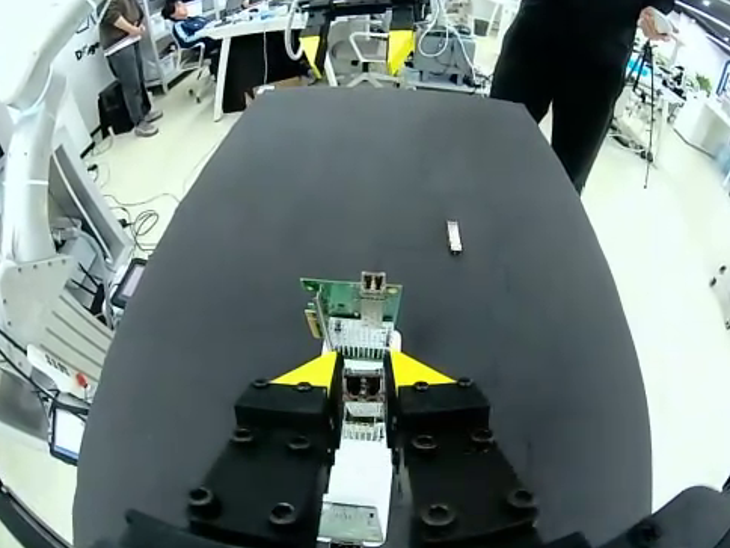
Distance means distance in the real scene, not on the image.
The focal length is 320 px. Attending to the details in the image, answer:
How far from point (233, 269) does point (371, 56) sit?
2.095 m

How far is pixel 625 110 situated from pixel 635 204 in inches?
69.06

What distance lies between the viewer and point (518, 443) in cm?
25.4

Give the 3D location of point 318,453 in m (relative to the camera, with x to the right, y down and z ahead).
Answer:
(-0.011, 0.044, 0.068)

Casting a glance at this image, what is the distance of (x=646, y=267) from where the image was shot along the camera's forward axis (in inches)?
50.60

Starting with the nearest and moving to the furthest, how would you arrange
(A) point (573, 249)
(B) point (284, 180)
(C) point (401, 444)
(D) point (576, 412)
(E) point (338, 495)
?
(C) point (401, 444) → (E) point (338, 495) → (D) point (576, 412) → (A) point (573, 249) → (B) point (284, 180)

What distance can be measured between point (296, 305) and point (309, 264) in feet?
0.189

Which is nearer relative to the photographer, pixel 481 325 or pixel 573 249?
pixel 481 325

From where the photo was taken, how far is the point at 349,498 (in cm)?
23.0

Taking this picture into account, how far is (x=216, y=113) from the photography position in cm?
204.0

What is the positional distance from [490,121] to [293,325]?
551mm

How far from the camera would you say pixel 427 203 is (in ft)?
1.443

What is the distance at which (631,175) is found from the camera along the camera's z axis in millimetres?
1753

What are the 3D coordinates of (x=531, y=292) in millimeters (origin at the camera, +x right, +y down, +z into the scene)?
(201, 26, 350)

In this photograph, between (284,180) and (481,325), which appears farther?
(284,180)

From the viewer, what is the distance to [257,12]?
1503mm

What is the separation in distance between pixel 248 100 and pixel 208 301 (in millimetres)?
2184

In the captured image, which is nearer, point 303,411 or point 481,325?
point 303,411

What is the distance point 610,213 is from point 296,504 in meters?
2.160

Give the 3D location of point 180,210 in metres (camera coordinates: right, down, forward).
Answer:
(-0.304, -0.096, 0.453)

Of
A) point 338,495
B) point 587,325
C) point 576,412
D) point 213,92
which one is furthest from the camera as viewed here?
point 213,92

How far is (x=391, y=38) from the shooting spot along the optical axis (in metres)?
0.216

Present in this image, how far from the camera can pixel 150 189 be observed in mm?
1663
